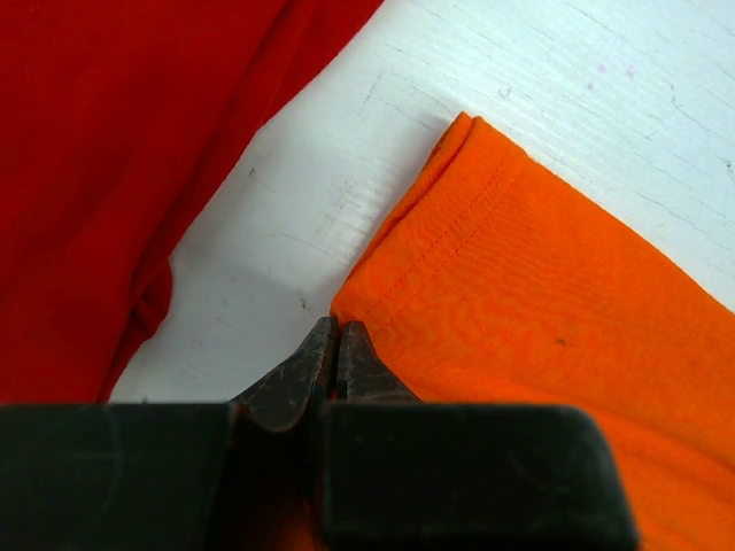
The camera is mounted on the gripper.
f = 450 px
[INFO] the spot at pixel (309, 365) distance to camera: 4.0 inches.
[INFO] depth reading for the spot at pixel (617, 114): 6.4 inches.
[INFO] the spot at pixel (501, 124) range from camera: 6.3 inches.
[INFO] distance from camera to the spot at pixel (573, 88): 6.3 inches.
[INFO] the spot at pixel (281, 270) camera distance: 6.2 inches.
